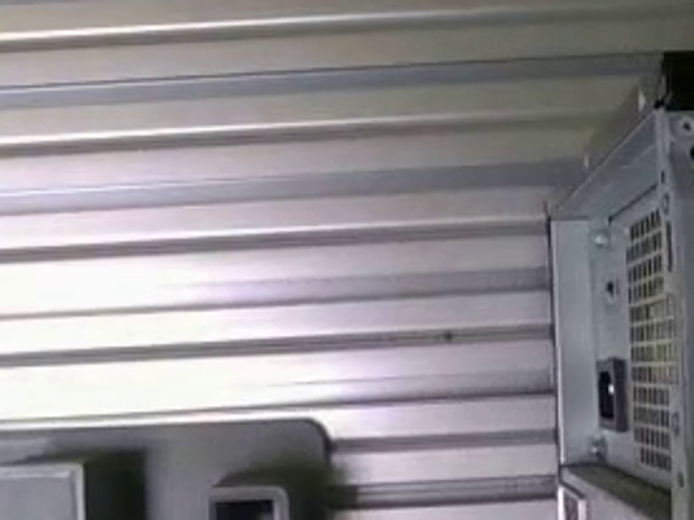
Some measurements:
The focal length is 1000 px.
- dist point [511, 368] to point [396, 370] (cm)?
- 4.4 centimeters.
- Please tell me the depth of point [561, 217] as seen from the camera. Answer in cm.
- 35.7 centimeters.
- Distance of point [222, 202] from the lens (cm)?
- 38.4 centimeters.
- Range to point [74, 131] (cm)?
- 39.0 centimeters.
- Distance of point [260, 383] from the lens (cm)?
- 37.5 centimeters.
- Estimate the camera's range to point [511, 368]. Answer in cm.
- 37.0 centimeters.
